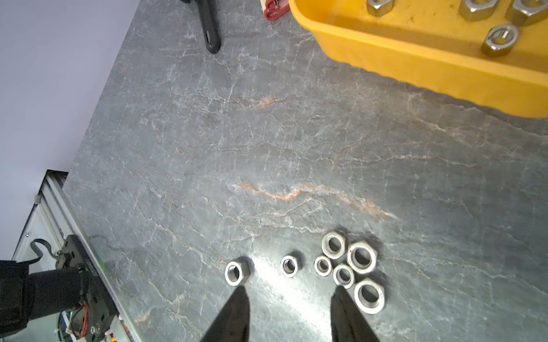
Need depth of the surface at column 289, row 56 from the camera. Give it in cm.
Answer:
25.9 cm
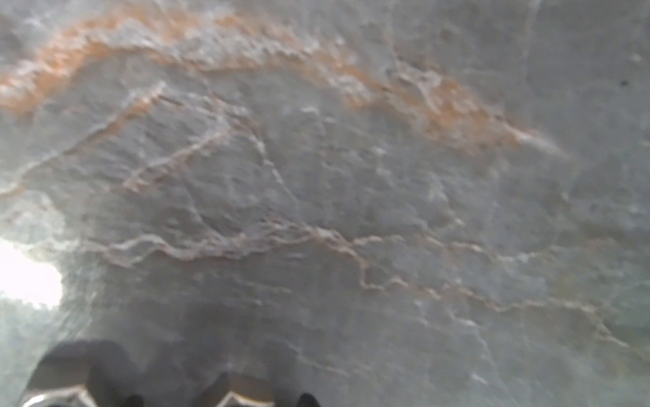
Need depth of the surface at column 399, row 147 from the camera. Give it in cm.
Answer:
9.3 cm
